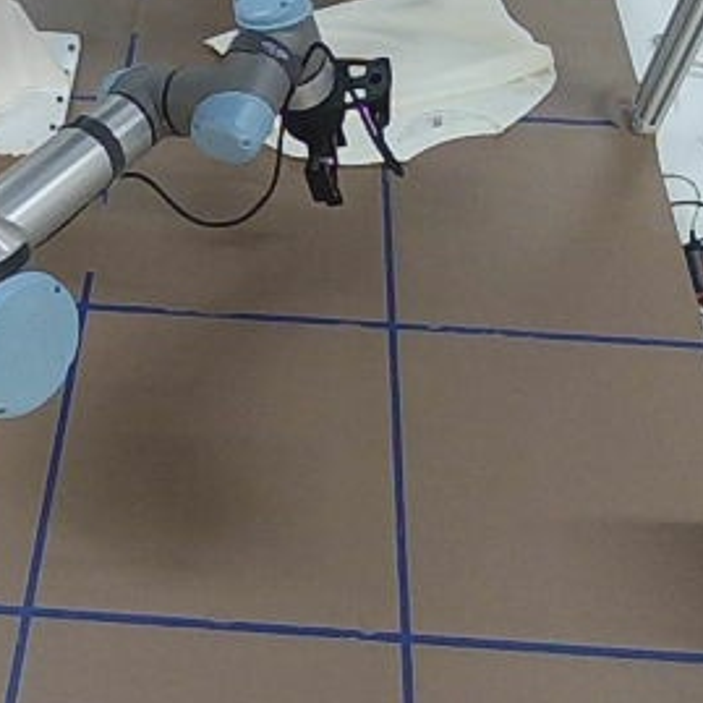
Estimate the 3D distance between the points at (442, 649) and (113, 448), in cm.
42.6
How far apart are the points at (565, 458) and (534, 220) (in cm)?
37.5
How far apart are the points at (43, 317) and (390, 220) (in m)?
0.726
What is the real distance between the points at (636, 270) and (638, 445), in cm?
27.2
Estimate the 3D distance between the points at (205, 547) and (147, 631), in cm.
11.1
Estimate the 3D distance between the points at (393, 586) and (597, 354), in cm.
42.0
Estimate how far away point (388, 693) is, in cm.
97.5
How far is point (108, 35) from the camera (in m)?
1.568
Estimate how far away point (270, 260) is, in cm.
130.0
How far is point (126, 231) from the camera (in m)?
1.321
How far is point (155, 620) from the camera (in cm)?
101.4
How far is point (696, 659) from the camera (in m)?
0.991
